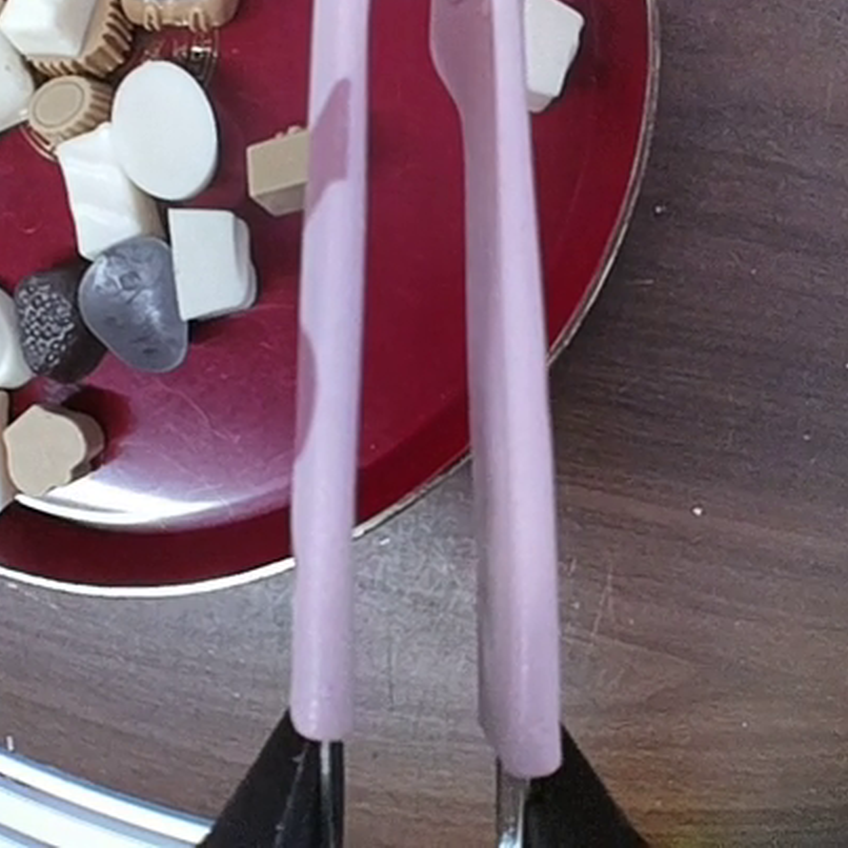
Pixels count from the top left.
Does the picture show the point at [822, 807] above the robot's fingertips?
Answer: no
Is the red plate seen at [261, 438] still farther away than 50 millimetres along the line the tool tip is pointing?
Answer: yes
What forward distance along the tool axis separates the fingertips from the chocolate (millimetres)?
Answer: 115
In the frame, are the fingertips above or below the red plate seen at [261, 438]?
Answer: below
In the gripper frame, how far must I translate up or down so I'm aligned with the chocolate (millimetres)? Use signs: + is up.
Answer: 67
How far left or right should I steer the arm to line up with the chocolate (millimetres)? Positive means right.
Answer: -65
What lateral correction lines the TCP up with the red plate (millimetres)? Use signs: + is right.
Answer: -42
